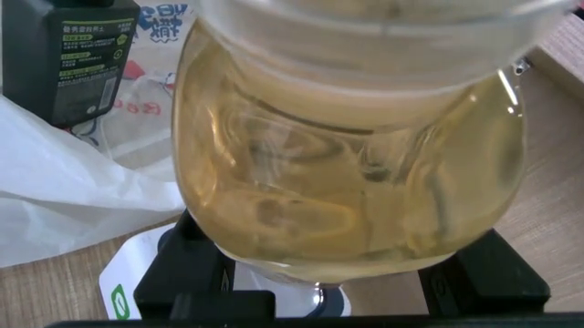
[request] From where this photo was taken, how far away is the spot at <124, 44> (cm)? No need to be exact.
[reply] Measured from the camera, the spot at <124, 44> is 21 centimetres away.
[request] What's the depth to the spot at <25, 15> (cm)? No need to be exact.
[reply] The scene depth at the spot at <25, 15> is 16 centimetres.
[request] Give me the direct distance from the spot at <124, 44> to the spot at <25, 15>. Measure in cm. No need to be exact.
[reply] Straight-line distance, the spot at <124, 44> to the spot at <25, 15>: 6 centimetres.
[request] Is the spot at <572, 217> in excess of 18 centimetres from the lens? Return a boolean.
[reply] true
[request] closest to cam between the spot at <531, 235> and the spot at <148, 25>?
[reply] Looking at the spot at <531, 235> and the spot at <148, 25>, what sits nearer the lens is the spot at <148, 25>.
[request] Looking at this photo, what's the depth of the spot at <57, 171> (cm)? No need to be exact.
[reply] In camera coordinates, the spot at <57, 171> has a depth of 15 centimetres.
